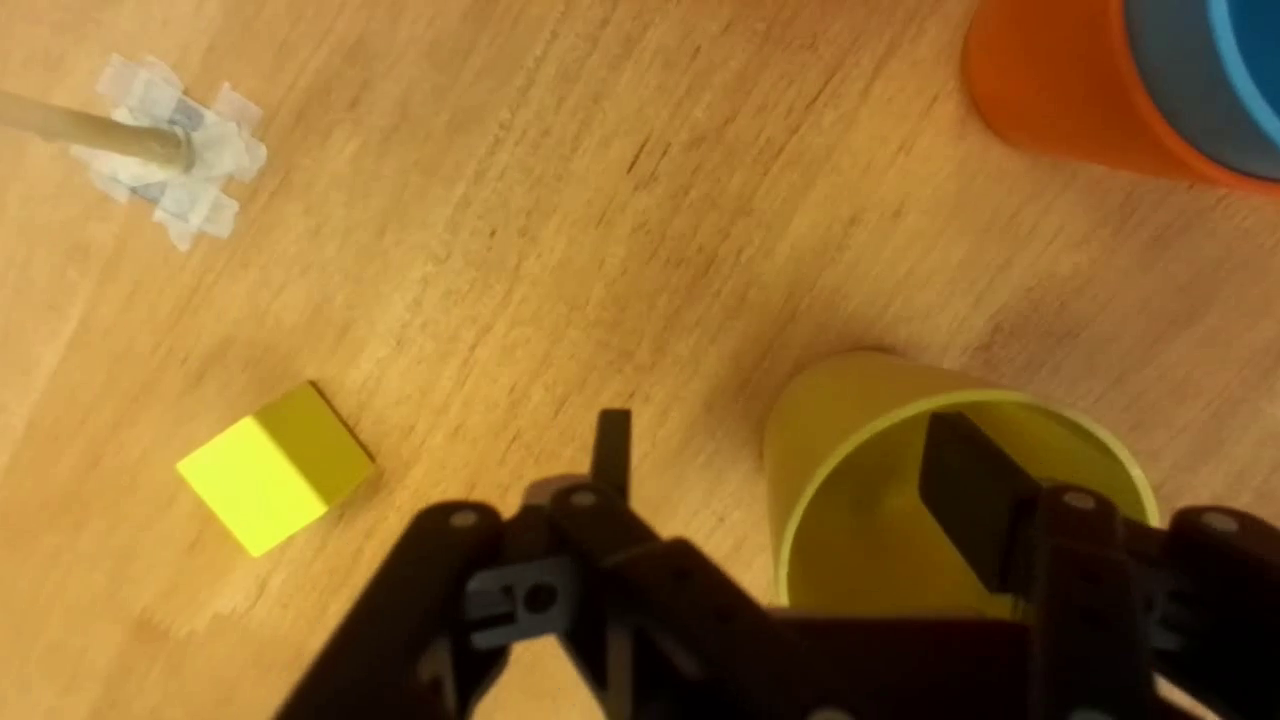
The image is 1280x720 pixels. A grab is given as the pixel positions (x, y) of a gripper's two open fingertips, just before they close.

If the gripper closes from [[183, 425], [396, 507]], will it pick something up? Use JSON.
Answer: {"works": true}

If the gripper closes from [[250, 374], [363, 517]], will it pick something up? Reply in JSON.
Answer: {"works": true}

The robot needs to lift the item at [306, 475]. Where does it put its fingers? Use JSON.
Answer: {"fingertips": [[201, 509], [379, 388]]}

